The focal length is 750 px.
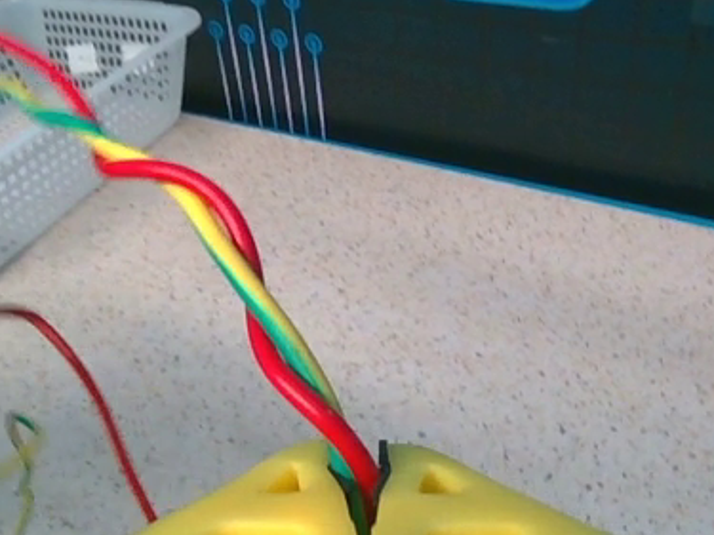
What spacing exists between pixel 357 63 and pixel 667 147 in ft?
0.863

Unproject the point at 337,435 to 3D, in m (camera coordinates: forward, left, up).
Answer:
(0.084, 0.002, -0.018)

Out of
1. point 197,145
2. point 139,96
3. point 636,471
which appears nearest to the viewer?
point 636,471

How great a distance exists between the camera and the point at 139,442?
1.449 ft

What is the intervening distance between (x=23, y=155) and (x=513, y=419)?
0.384 m

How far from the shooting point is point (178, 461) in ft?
1.412

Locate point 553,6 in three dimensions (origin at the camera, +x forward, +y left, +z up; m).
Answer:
(0.524, -0.142, 0.188)

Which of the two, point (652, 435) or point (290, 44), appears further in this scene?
point (290, 44)

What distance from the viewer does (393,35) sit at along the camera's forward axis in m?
0.603

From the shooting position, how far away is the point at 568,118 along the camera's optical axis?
1.885 ft

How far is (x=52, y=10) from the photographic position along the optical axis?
752 millimetres

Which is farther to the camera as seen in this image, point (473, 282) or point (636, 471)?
point (473, 282)

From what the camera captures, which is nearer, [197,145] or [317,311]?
[317,311]

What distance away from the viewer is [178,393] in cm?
46.8

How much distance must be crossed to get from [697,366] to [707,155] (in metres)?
0.176

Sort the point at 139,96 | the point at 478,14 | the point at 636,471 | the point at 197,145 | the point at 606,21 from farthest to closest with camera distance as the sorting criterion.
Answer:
the point at 197,145
the point at 139,96
the point at 478,14
the point at 606,21
the point at 636,471

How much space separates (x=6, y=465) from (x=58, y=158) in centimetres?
24.4

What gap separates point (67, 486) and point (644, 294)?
375 millimetres

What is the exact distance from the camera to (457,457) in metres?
0.416

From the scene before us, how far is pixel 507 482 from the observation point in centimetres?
40.1

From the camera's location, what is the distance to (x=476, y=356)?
470 millimetres

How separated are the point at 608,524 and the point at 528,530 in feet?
1.121

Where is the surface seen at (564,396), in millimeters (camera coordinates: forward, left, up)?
(439, -121, -75)
